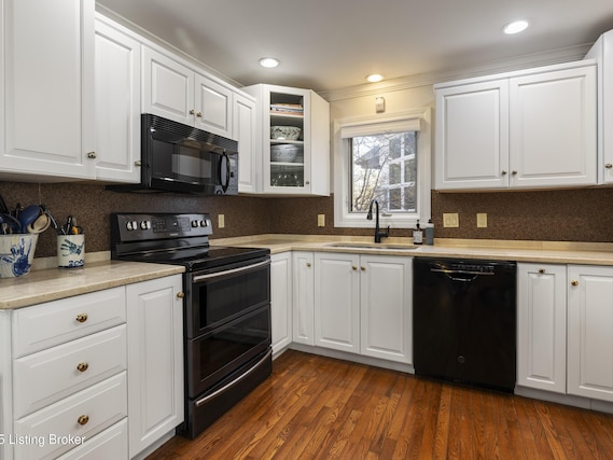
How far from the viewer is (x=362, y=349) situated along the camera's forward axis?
2.62 metres

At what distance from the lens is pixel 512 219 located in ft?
8.77

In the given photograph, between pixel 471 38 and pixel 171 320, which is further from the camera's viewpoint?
pixel 471 38

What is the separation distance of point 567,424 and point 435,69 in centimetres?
261

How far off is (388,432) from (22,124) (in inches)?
86.1

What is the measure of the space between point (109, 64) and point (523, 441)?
9.23 feet

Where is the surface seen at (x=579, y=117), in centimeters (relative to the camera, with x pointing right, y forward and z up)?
(175, 222, 72)

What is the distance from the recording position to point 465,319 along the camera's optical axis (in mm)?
2245

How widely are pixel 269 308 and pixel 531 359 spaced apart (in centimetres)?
171

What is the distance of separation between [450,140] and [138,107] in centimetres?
209

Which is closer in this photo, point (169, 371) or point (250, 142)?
point (169, 371)

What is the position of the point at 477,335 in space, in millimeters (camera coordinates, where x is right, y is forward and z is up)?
(1099, 2221, -678)

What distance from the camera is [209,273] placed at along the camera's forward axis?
6.21ft

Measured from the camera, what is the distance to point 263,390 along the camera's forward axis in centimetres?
230

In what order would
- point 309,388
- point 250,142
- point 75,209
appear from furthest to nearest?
1. point 250,142
2. point 309,388
3. point 75,209

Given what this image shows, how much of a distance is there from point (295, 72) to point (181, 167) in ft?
4.64

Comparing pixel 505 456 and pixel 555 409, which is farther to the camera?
pixel 555 409

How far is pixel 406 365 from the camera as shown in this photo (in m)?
2.52

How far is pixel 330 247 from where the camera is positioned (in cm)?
278

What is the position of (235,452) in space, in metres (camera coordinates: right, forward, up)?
(-0.34, 1.69, -1.08)

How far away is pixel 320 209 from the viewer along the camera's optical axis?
3444mm

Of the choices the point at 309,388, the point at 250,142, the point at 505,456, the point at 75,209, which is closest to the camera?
the point at 505,456

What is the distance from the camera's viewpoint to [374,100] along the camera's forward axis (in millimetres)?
3189
